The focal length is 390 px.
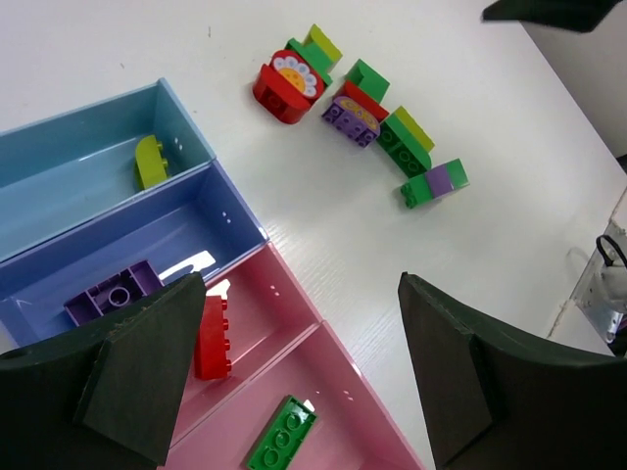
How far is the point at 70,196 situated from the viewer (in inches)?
12.11

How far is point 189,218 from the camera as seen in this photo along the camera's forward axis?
13.51 inches

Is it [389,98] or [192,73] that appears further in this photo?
[389,98]

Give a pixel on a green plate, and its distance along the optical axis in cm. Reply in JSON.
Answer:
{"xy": [281, 434], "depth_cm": 32.4}

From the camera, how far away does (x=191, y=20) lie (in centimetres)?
39.9

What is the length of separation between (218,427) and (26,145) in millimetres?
254

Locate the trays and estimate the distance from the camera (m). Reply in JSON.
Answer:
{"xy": [304, 362], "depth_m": 0.350}

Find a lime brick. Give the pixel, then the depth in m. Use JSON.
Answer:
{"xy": [149, 162], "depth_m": 0.309}

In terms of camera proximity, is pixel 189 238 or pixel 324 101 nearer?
pixel 189 238

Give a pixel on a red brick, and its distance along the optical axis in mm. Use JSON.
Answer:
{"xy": [212, 338], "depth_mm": 296}

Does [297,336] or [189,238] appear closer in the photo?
[297,336]

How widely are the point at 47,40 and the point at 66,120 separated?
131 mm

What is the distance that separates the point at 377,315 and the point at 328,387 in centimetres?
9.2

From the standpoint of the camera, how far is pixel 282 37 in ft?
1.457

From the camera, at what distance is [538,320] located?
50.6 centimetres

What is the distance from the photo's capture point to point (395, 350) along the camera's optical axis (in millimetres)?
401

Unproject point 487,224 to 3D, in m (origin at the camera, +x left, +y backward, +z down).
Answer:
(-0.227, -0.510, -0.014)

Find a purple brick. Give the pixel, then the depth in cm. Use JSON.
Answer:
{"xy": [113, 292], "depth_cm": 26.9}

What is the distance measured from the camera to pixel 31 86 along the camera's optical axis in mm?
319

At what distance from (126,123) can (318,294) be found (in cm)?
22.8

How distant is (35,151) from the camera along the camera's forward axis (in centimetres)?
27.3

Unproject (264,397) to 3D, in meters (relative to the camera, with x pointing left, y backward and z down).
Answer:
(0.046, -0.331, 0.140)
